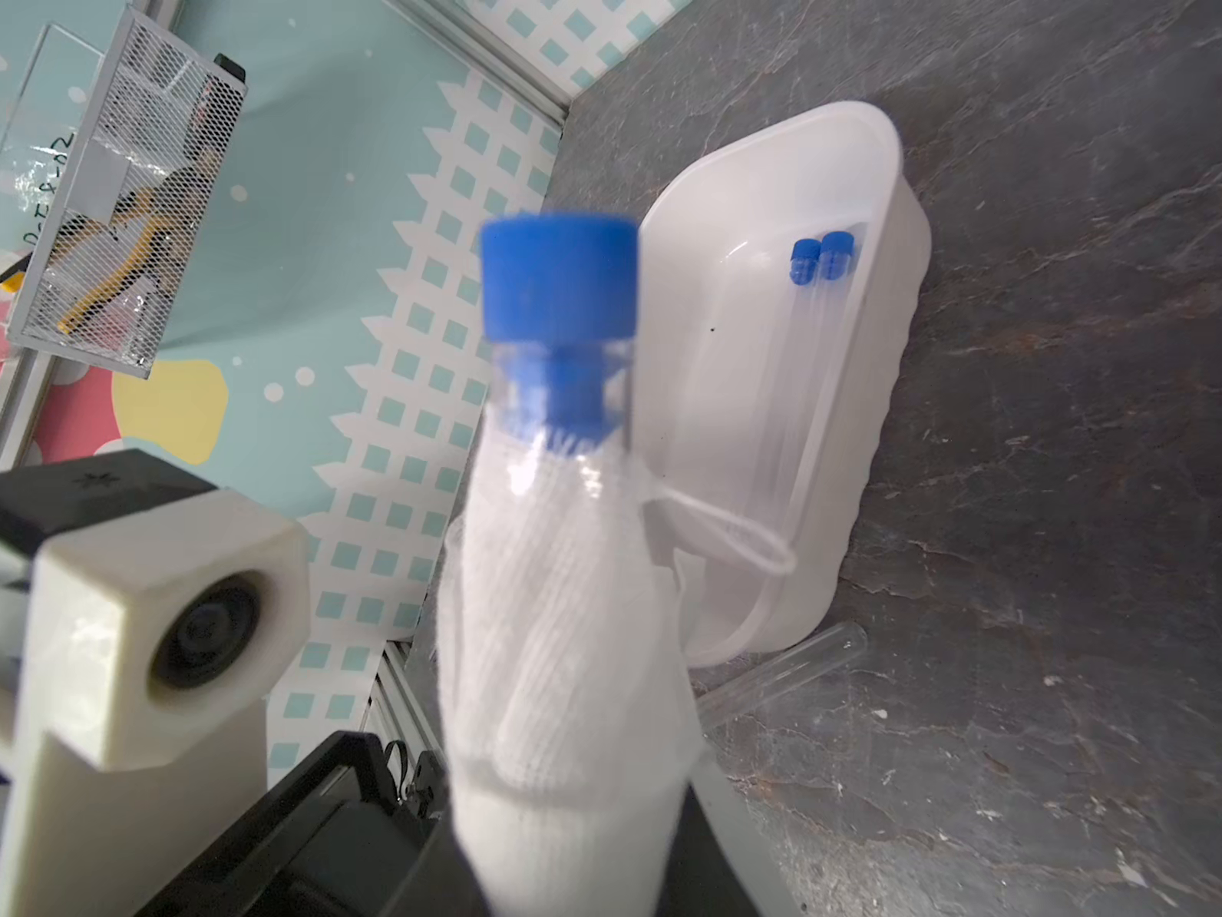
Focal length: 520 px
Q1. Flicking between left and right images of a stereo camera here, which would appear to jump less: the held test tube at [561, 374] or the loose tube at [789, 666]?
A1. The loose tube.

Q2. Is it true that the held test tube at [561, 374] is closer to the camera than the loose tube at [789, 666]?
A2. Yes.

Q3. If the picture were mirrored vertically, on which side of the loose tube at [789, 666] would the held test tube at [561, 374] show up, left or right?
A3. Left.

